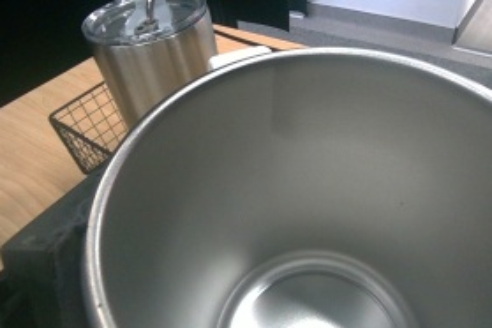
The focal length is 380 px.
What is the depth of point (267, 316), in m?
0.105
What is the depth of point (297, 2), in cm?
210.8
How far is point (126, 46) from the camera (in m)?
0.244
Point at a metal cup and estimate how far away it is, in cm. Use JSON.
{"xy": [150, 62], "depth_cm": 25.5}
